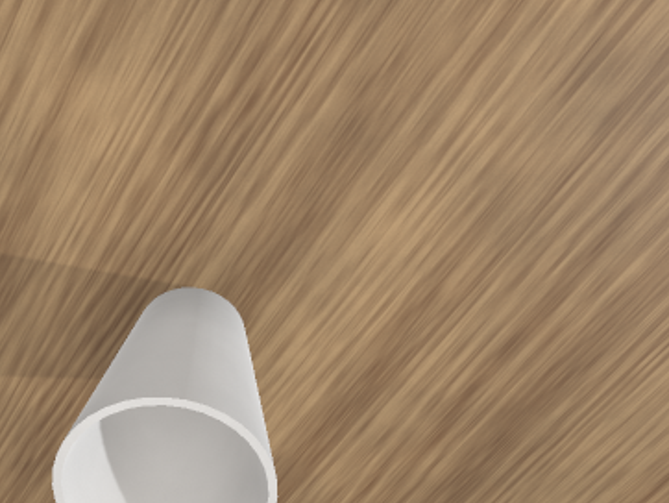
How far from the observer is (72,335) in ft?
0.911

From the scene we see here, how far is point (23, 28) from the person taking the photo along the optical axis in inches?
8.85

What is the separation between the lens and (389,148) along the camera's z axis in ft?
0.866

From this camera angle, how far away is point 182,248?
0.268m

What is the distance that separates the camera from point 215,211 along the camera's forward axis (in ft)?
0.866

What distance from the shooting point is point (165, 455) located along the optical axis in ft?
0.813

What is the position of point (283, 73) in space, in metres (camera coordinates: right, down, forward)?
(-0.021, -0.072, 0.246)

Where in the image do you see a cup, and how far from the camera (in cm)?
(165, 455), 24.8 cm

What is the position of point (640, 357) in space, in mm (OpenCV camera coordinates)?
(143, 51, 320)

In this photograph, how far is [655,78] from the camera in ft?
0.879

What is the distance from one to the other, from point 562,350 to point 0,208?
0.883 ft

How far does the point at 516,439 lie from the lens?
0.331 meters
